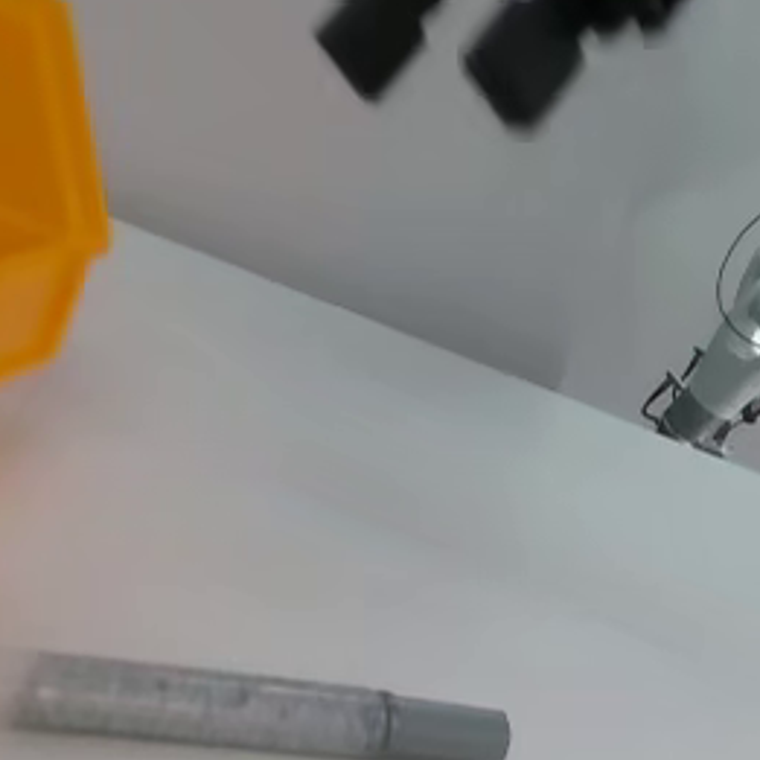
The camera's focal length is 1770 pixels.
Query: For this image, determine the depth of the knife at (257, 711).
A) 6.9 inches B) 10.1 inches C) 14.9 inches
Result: C
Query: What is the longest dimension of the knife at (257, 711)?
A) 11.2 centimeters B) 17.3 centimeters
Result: A
